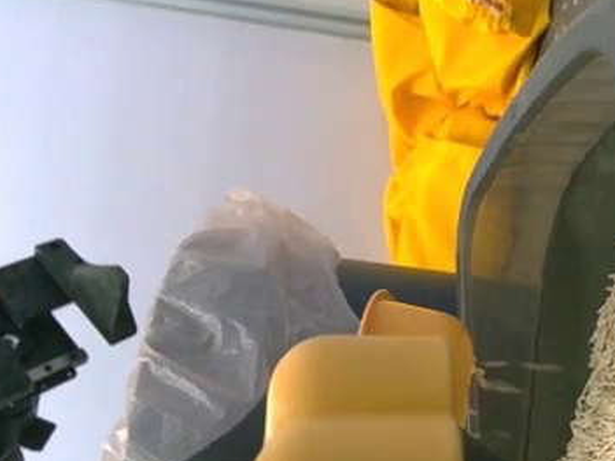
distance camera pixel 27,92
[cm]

~101.9 cm

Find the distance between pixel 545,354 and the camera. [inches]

~14.4 in

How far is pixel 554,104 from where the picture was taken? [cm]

~26.0 cm

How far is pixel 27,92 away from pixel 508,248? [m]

~0.831 m

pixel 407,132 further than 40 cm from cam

yes

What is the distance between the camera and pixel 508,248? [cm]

~34.8 cm

